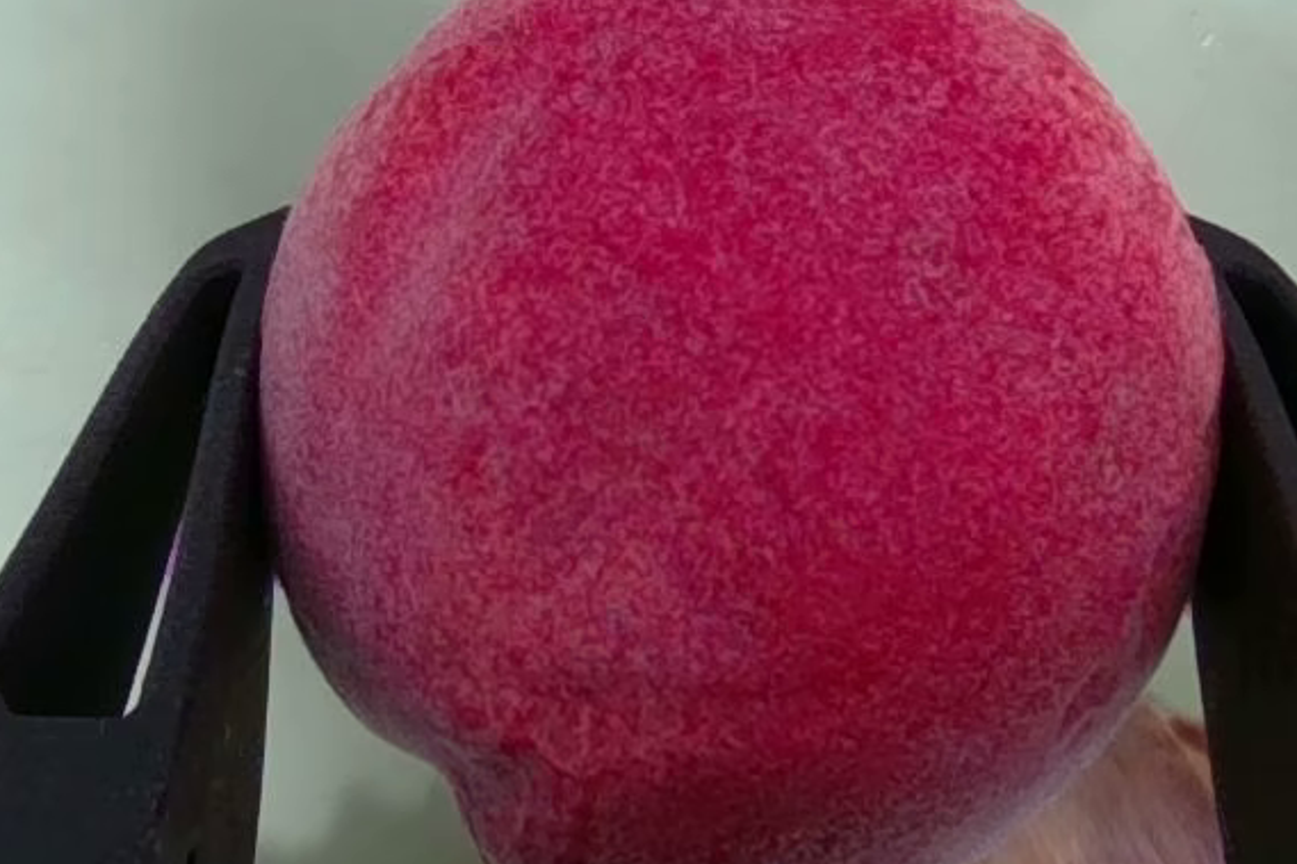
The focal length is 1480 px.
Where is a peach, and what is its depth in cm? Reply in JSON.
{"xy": [746, 299], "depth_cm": 8.7}
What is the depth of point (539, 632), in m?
0.09
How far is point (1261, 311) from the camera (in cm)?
11.1
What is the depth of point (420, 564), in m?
0.09
